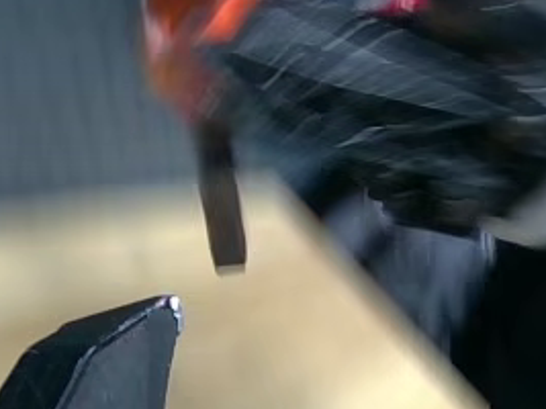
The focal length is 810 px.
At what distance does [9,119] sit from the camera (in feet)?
1.391

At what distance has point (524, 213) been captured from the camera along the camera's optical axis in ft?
0.727

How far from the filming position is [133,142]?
522mm

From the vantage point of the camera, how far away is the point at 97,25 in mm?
425

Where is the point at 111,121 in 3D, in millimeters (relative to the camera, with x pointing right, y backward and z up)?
(-91, -491, 47)

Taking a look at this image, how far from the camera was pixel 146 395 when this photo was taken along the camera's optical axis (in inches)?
3.79

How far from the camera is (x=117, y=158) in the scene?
0.523 metres

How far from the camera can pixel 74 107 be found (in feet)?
1.495

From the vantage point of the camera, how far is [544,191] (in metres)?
0.215

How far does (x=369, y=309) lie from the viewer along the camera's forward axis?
0.680m
